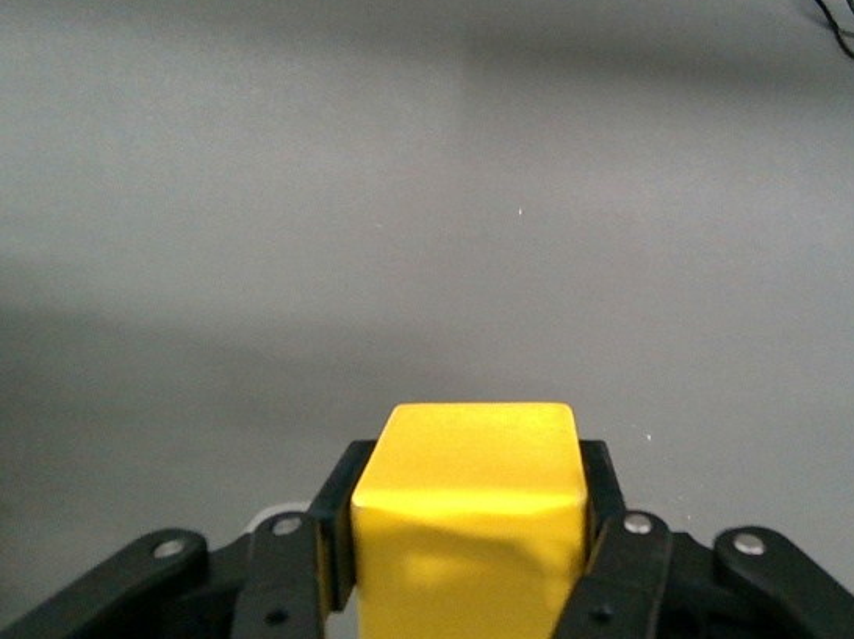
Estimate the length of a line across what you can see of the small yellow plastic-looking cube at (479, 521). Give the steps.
Physical size ≈ 4.8 cm
Edge pixels: (352, 521), (585, 521)
Size in the image = 585 - 352 = 233 px
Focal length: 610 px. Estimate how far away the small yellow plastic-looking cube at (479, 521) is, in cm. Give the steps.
Distance = focal length * physical size / size in the image = 610 * 4.8 / 233 = 12.6 cm
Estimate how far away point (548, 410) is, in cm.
16.5
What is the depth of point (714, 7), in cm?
50.3
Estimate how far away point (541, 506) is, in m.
0.124
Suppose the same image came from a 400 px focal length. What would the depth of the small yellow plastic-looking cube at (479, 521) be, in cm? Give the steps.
Distance = focal length * physical size / size in the image = 400 * 4.8 / 233 = 8.2 cm
